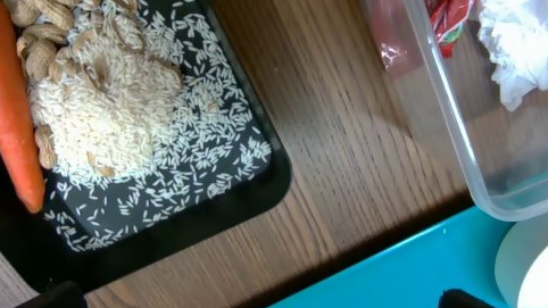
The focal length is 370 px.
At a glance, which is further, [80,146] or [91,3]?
[80,146]

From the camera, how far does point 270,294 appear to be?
289 mm

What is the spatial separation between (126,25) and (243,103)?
0.276 ft

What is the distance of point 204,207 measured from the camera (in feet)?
0.854

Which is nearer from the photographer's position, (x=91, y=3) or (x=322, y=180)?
(x=91, y=3)

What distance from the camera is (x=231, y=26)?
0.233 m

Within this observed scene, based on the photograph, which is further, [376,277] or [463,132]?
[376,277]

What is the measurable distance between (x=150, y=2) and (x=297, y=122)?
117mm

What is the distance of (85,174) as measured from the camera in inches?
9.71

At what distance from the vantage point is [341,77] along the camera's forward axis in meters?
0.247

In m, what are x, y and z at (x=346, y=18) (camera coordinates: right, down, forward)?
(0.045, -0.084, 0.237)

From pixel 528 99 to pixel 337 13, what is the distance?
14.6 centimetres

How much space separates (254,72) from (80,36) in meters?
0.106

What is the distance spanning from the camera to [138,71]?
225 mm

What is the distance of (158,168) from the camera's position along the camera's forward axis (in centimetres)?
25.0

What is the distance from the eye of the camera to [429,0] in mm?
213

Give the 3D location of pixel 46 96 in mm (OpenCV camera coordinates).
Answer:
(-141, -36, 226)

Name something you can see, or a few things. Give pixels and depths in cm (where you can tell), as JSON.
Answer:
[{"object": "clear tub", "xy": [489, 183]}, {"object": "black tray", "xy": [251, 194], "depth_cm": 25.4}]
